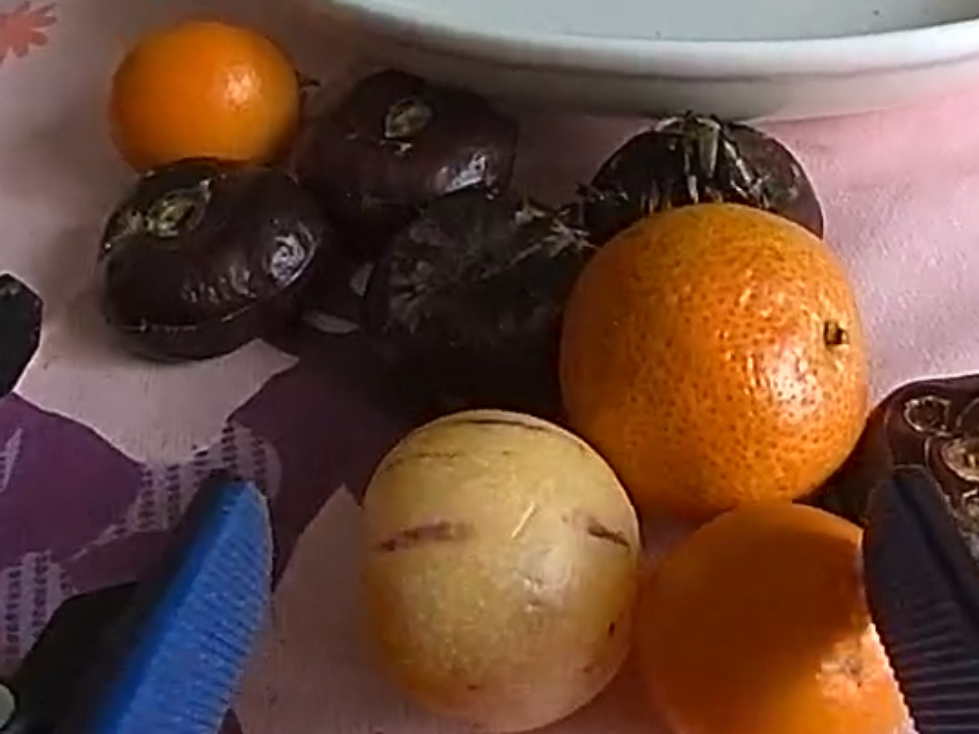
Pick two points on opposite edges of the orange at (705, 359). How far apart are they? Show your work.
Physical size ~ 4.2 cm
Edge pixels: (562, 388), (859, 328)
Size in pixels = sqrt((859 - 562)**2 + (388 - 328)**2) = 303 px
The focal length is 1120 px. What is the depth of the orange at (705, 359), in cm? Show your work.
Distance = focal length * physical size / size in pixels = 1120 * 4.2 / 303 = 15.5 cm
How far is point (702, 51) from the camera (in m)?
0.184
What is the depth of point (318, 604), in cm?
15.7
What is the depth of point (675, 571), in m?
0.127
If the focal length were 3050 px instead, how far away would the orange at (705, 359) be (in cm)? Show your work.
Distance = focal length * physical size / size in pixels = 3050 * 4.2 / 303 = 42.3 cm
